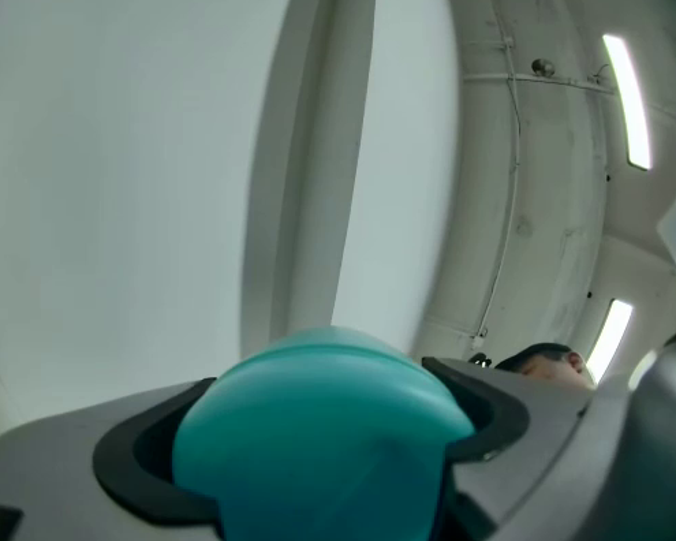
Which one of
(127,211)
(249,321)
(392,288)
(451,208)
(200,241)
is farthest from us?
(451,208)

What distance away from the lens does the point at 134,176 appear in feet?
0.743

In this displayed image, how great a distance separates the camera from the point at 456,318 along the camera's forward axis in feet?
5.894

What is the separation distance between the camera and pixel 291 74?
15.27 inches

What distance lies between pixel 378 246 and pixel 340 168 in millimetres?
256

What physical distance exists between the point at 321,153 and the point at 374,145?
0.134 metres

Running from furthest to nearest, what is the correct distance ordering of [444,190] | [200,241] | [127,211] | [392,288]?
[444,190] > [392,288] > [200,241] > [127,211]

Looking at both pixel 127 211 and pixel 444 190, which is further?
pixel 444 190

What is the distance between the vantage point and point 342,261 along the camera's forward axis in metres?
0.470

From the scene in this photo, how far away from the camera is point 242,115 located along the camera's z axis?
34.2 cm

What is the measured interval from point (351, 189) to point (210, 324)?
0.446 meters

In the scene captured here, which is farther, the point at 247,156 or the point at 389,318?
the point at 389,318

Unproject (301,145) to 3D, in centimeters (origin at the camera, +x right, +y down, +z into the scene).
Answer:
(-9.2, -32.8, 48.2)

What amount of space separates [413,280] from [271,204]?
2.792 ft

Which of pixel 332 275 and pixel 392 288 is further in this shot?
pixel 392 288

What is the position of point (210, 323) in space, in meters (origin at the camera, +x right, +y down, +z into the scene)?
(-0.292, 0.125, 0.420)

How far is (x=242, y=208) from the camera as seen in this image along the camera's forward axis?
0.414 meters

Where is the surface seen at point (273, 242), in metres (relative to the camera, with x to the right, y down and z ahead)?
(-0.164, -0.072, 0.510)

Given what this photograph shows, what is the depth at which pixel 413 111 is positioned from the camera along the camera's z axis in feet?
1.940

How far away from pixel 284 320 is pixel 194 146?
0.514 meters

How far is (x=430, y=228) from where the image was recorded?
3.652 ft

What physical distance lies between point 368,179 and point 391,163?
0.464 ft

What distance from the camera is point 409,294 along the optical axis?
3.548 ft
